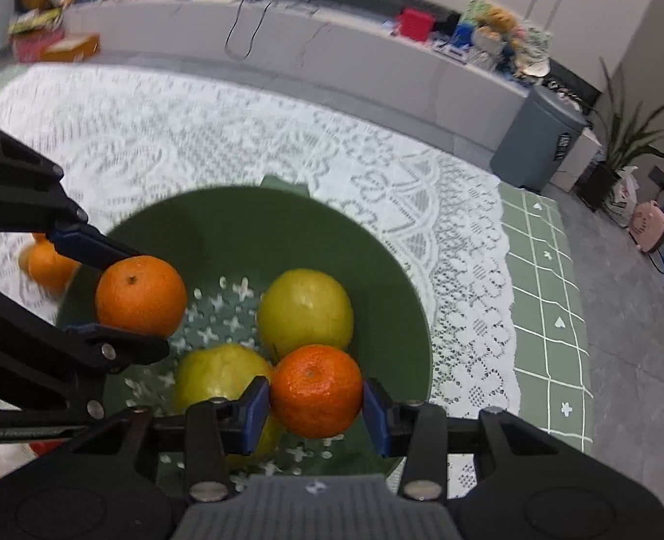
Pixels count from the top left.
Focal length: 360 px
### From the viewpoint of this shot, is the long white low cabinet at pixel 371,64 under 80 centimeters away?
No.

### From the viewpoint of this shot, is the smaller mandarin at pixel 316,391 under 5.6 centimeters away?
No.

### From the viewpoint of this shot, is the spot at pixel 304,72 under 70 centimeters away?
No.

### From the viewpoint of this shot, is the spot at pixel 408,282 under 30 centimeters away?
Yes.

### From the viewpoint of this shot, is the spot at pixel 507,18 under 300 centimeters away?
Yes.

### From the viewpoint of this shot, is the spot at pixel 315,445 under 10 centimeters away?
No.

